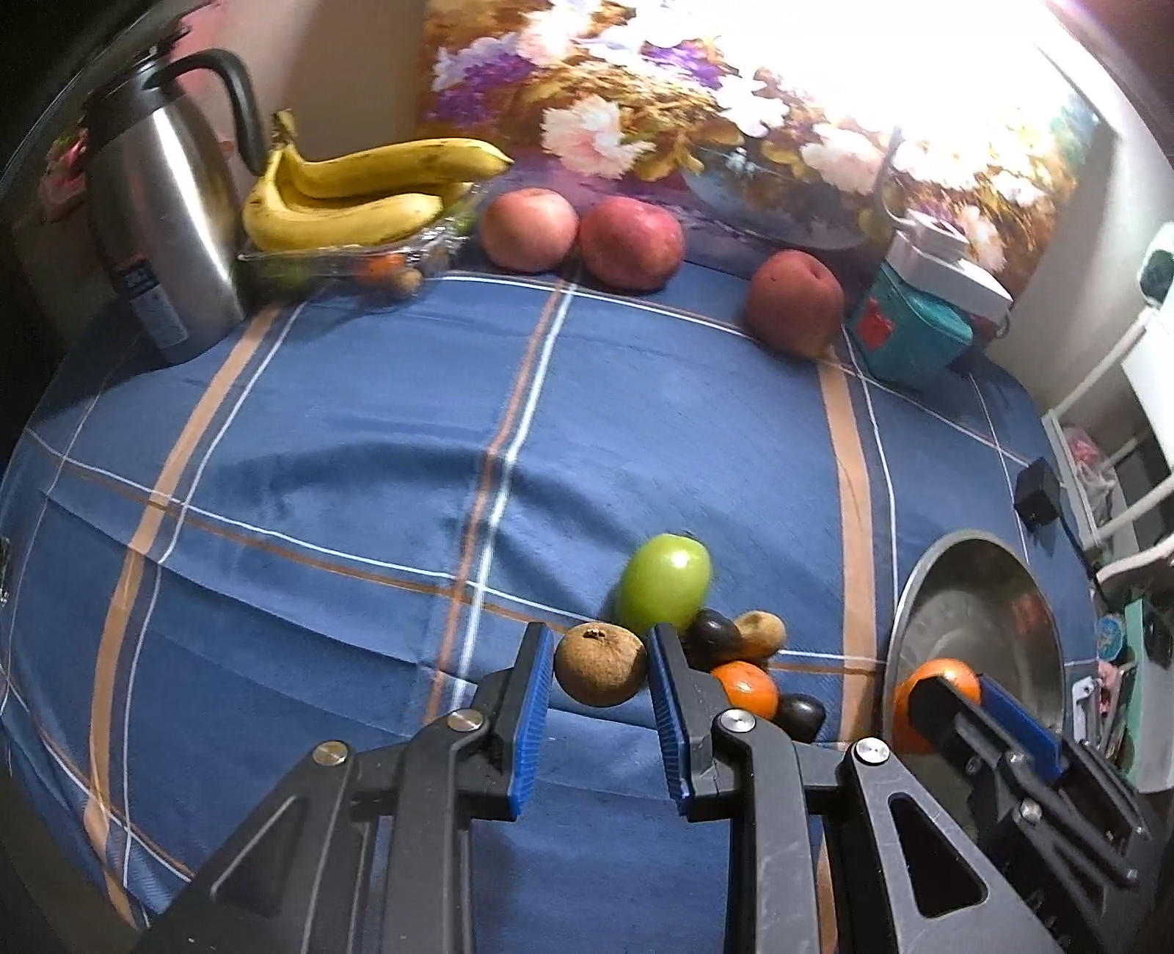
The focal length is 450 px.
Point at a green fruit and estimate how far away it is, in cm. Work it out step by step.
Position in the image: (666, 574)
Edge pixels: (622, 573), (705, 598)
Apparent span = sqrt((705 - 622)^2 + (598 - 573)^2) = 87 px
Real span: about 3.8 cm
Depth = focal length * real span / apparent span = 450 * 3.8 / 87 = 19.7 cm
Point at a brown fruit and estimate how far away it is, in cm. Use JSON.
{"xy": [601, 660], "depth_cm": 11.5}
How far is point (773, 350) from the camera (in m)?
0.302
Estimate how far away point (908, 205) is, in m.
0.243
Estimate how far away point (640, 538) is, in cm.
22.5
